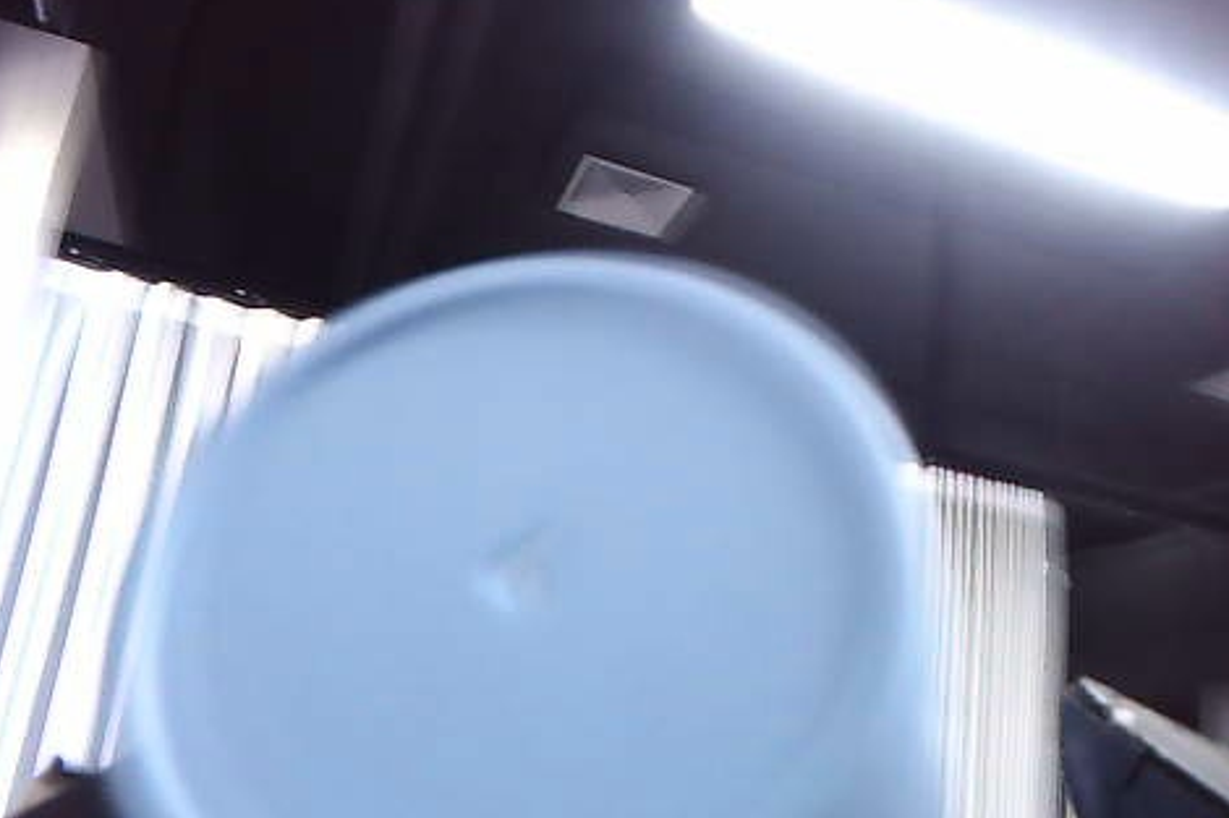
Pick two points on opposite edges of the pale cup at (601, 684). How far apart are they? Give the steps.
True span ≈ 5.9 cm
Opposite edges: (126, 684), (937, 684)
Span in pixels = 937 − 126 = 811 px
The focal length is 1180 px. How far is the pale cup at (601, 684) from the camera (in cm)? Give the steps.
Depth = focal length × true span / span in pixels = 1180 × 5.9 / 811 = 8.6 cm
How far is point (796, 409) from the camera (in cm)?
9.2
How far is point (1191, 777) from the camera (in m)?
0.104
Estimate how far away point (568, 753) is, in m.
0.082
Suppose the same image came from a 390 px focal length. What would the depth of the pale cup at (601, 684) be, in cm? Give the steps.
Depth = focal length × true span / span in pixels = 390 × 5.9 / 811 = 2.8 cm
